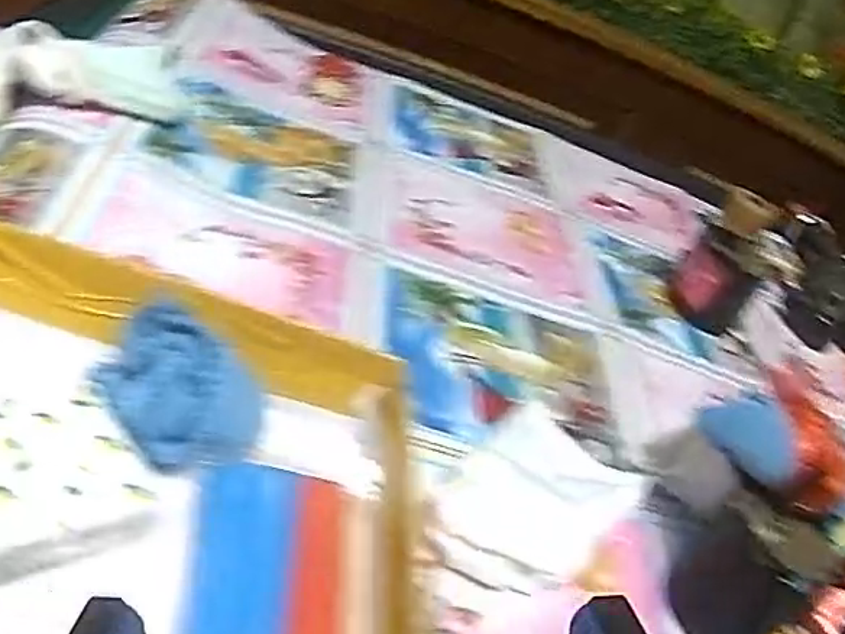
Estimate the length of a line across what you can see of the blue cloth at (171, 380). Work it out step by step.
Actual size ≈ 6.0 cm
Edges: (129, 320), (229, 461)
Size in pixels = √((229 - 129)² + (461 - 320)²) = 173 px
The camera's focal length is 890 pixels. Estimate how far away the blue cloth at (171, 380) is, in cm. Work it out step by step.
Depth = focal length · actual size / size in pixels = 890 · 6.0 / 173 = 30.9 cm
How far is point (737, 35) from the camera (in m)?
1.376
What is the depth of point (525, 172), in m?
0.658
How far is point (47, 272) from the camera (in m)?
0.316
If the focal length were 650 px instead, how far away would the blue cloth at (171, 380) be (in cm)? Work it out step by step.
Depth = focal length · actual size / size in pixels = 650 · 6.0 / 173 = 22.5 cm
